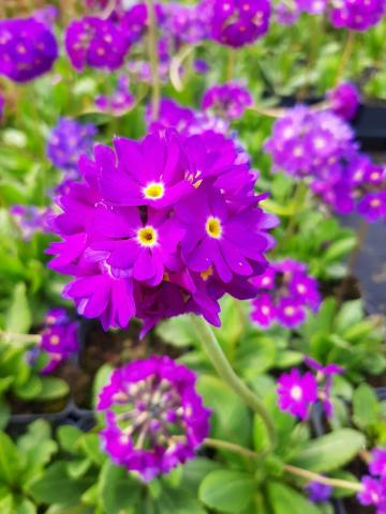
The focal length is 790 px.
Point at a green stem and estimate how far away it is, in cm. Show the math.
Position in the image: (285, 467)
Endpoints: (204, 440), (361, 489)
Span in pixels = √((361 − 204)² + (489 − 440)²) = 164 px
Real span ≈ 6.4 cm
Distance from the camera = focal length × real span ÷ span in pixels = 790 × 6.4 ÷ 164 = 30.8 cm
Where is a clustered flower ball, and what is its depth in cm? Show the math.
Position in the image: (160, 228)
Endpoints: (53, 267), (265, 196)
Span in pixels = √((265 − 53)² + (267 − 196)²) = 224 px
Real span ≈ 6.2 cm
Distance from the camera = focal length × real span ÷ span in pixels = 790 × 6.2 ÷ 224 = 21.9 cm
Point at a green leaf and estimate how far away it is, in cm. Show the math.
Position in the image: (330, 451)
Endpoints: (295, 465), (364, 437)
Span in pixels = √((364 − 295)² + (465 − 437)²) = 74 px
Real span ≈ 3.1 cm
Distance from the camera = focal length × real span ÷ span in pixels = 790 × 3.1 ÷ 74 = 33.1 cm
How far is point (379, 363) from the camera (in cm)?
37.8
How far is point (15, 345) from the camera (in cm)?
35.9
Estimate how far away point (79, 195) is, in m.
0.221
